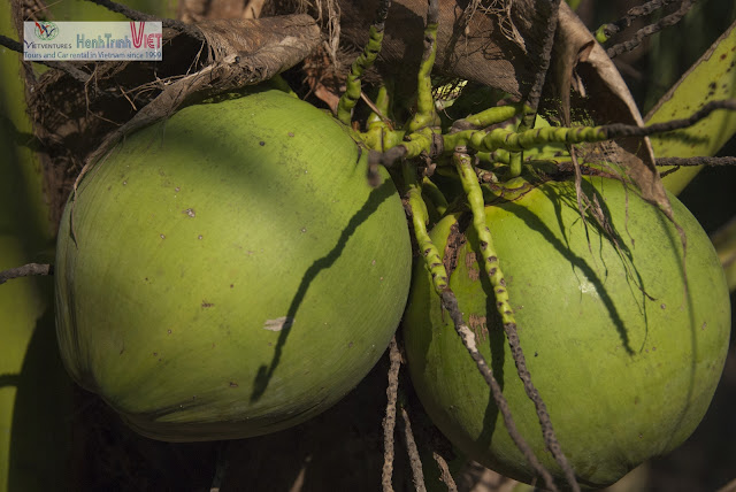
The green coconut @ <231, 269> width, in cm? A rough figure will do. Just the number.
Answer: 20
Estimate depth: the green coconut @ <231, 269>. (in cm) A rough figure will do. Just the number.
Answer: 54
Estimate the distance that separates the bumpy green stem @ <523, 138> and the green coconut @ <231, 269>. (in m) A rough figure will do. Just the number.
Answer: 0.17
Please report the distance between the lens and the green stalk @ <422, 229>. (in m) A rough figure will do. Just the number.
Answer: 0.62
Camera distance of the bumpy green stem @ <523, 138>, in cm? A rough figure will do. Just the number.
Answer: 57
